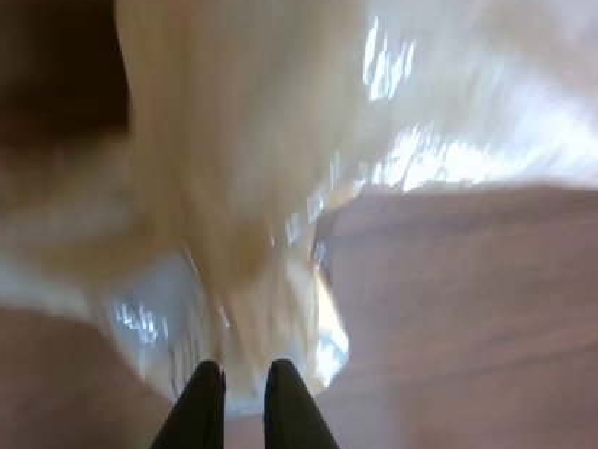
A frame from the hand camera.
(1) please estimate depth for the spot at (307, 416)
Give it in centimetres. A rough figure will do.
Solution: 7 centimetres
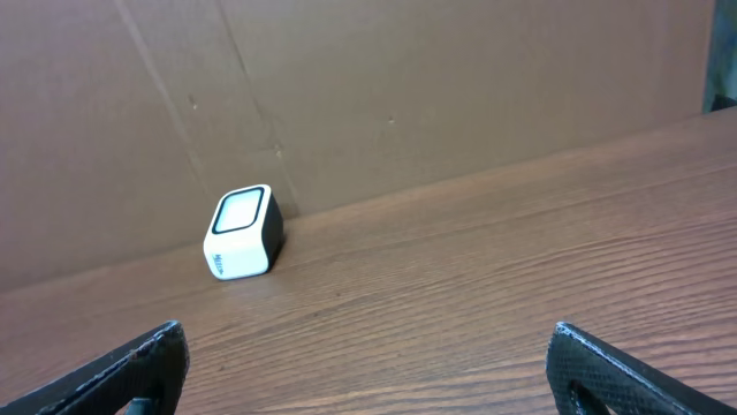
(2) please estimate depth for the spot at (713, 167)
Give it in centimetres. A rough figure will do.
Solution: 44 centimetres
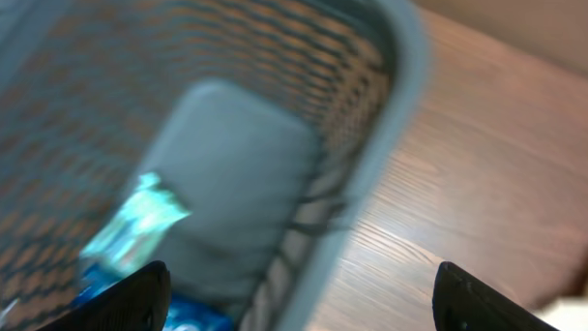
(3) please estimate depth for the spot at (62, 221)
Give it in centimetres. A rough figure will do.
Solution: 36 centimetres
